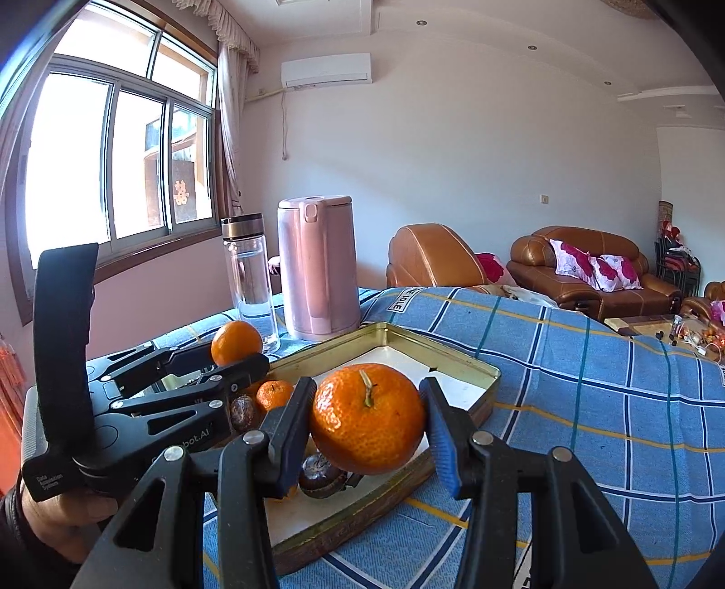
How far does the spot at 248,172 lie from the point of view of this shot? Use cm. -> About 218.7 cm
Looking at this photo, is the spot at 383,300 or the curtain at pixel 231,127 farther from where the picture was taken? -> The curtain at pixel 231,127
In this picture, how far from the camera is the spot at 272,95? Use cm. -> About 188.8 cm
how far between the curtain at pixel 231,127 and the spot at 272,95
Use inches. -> About 25.0 in
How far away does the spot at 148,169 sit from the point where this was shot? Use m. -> About 1.129 m
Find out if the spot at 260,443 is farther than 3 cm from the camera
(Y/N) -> Y
